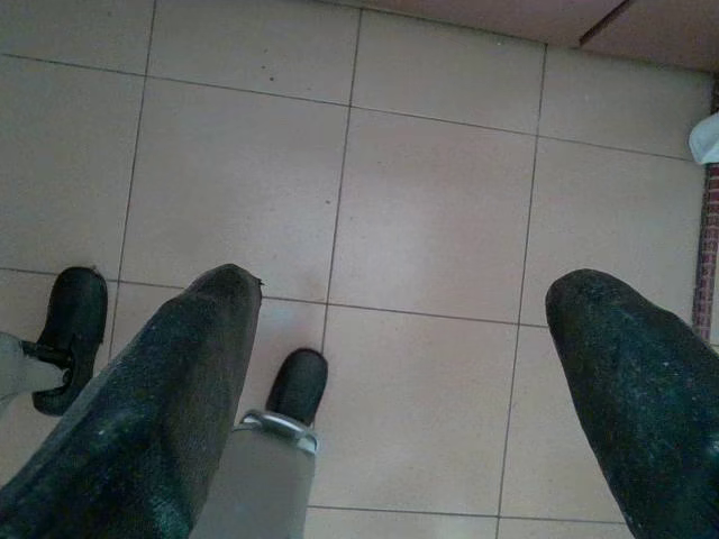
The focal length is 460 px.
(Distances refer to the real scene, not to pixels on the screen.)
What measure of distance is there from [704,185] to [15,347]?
100.5 centimetres

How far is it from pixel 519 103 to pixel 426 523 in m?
0.67

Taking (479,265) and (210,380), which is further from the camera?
(479,265)

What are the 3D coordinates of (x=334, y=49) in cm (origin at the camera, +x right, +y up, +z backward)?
(-3.2, 31.8, -67.0)

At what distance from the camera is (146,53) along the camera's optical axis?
0.64 metres

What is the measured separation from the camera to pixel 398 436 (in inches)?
26.25

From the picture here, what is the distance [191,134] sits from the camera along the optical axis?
64.4cm

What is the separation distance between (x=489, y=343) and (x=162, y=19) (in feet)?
2.22

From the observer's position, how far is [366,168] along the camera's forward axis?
0.68 metres

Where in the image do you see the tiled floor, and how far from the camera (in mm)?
(427, 212), 686 mm

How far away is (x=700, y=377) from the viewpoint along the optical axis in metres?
0.06

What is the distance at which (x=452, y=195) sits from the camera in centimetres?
69.1

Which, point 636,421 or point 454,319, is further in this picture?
point 454,319

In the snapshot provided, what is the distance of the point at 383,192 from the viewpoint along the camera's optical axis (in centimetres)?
67.8

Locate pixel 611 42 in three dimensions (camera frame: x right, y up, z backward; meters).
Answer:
(0.378, 0.325, -0.655)

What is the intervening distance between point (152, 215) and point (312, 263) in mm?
238

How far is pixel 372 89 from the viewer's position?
0.68 m

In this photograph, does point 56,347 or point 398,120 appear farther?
point 398,120
